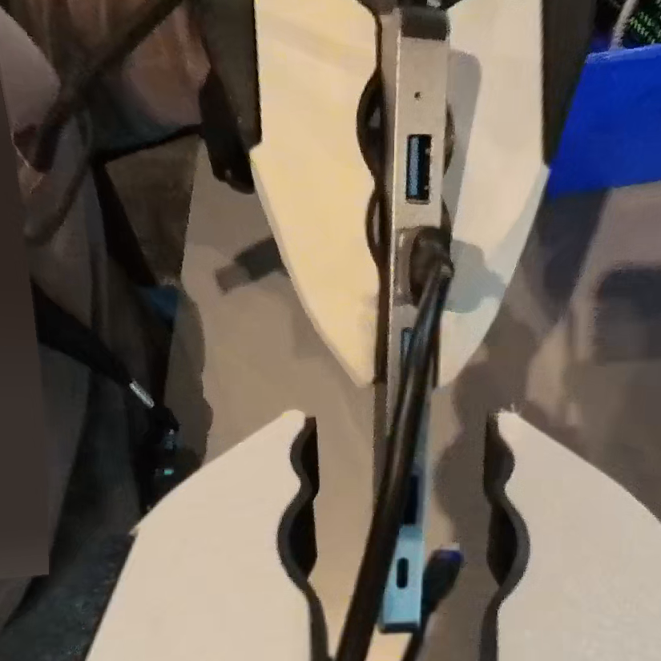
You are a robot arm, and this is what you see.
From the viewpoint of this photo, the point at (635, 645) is 0.067 meters away.
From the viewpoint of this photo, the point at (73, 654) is 0.072 meters away.
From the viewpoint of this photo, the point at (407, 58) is 0.134 meters away.
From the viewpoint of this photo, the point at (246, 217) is 0.358 meters away.
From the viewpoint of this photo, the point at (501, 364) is 0.303 meters away.
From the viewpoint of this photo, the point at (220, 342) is 0.338 meters away.
